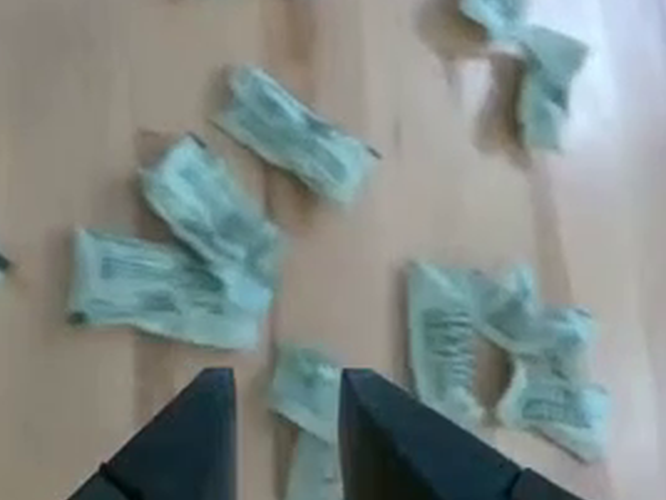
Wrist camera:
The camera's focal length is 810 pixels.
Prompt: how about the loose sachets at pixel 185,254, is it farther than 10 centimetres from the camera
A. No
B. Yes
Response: B

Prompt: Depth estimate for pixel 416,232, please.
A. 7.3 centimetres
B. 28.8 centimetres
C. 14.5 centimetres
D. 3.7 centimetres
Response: B

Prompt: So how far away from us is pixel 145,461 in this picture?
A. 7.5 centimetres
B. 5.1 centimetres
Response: A

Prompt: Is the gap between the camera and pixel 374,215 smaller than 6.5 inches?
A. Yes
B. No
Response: B

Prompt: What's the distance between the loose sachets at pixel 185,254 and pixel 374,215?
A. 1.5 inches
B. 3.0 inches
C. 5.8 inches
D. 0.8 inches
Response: B

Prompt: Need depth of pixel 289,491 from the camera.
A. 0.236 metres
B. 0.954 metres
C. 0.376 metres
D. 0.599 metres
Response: A

